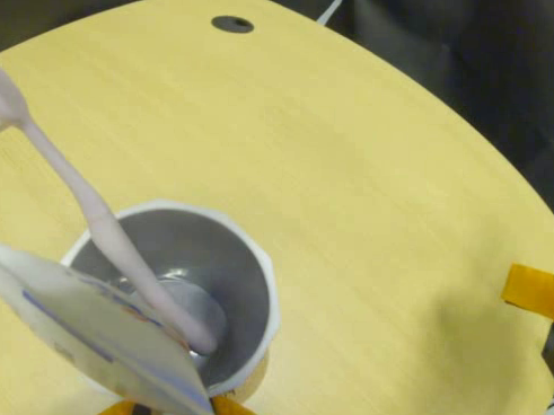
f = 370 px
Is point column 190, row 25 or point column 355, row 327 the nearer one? Point column 355, row 327 is nearer the lens.
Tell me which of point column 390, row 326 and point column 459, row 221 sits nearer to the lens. Point column 390, row 326, I think.
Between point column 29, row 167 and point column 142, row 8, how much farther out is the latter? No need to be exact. Point column 142, row 8 is farther by 19 centimeters.
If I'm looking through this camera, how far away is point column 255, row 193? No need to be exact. 29 centimeters, roughly.
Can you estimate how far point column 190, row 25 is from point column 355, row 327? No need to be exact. approx 45 centimeters
